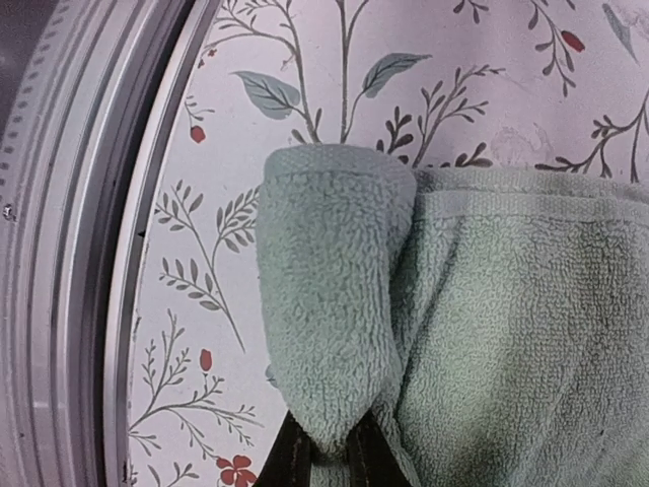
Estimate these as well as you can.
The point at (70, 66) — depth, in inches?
5.9 inches.
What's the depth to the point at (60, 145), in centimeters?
14.6 centimeters.
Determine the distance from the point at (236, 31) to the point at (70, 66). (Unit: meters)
0.118 meters.
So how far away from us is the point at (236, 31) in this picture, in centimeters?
12.5 centimeters.
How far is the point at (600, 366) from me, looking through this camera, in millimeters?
83 millimeters.
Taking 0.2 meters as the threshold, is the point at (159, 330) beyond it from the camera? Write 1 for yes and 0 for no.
0
